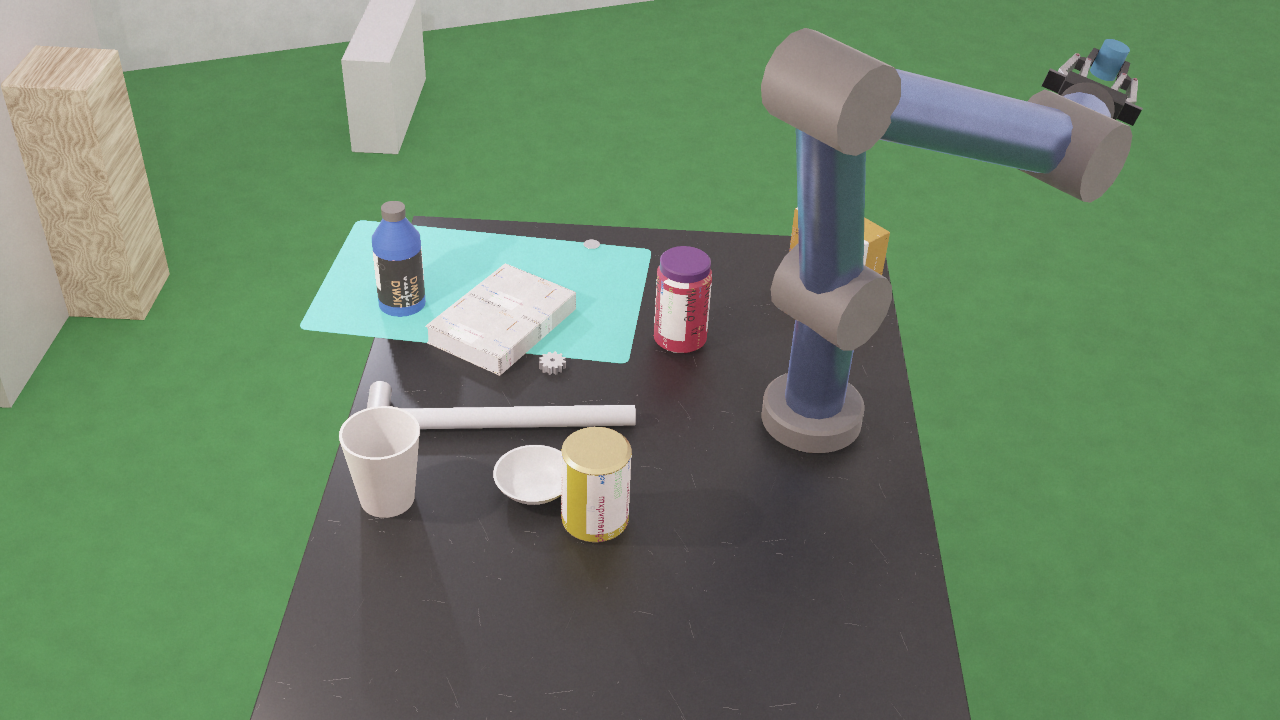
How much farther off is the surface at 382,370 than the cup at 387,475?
0.8 feet
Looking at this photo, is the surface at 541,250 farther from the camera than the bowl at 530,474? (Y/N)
Y
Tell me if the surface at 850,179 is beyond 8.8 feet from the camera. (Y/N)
N
